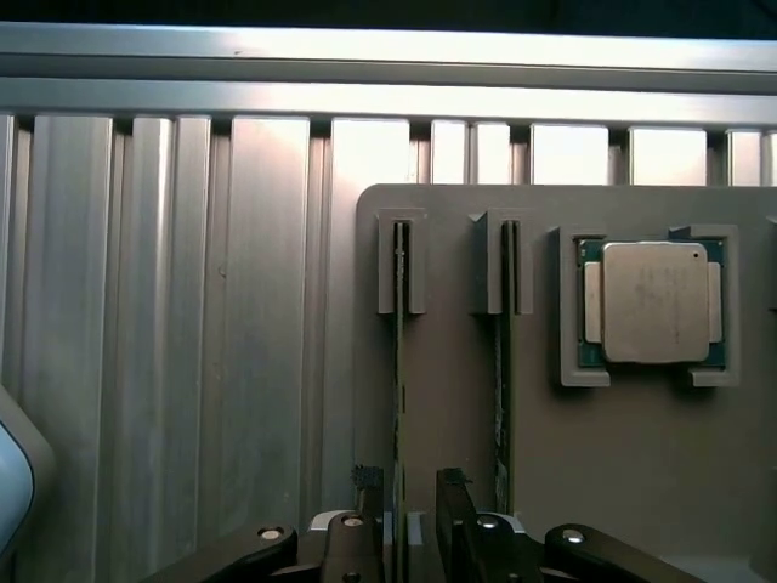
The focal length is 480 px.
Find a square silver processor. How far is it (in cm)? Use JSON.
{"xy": [653, 282], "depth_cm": 16.6}
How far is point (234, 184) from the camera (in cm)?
19.2
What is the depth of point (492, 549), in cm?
9.5
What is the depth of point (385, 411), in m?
0.182
